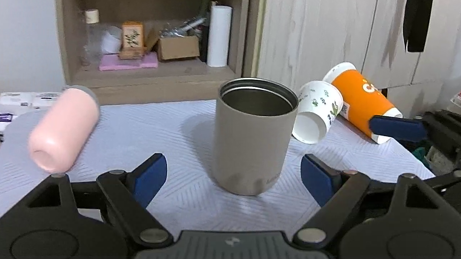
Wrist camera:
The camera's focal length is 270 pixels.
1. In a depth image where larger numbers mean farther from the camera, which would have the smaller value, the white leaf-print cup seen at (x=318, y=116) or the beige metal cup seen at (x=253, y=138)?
the beige metal cup
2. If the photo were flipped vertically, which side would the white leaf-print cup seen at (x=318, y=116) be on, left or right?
right
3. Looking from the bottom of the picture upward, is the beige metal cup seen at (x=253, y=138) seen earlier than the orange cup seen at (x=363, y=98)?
yes
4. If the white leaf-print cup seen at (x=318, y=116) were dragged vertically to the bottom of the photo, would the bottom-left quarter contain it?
no
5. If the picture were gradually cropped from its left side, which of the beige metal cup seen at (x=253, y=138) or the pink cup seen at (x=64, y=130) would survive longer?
the beige metal cup
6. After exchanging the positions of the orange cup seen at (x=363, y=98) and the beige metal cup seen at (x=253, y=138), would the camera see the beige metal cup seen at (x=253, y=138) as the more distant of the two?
yes
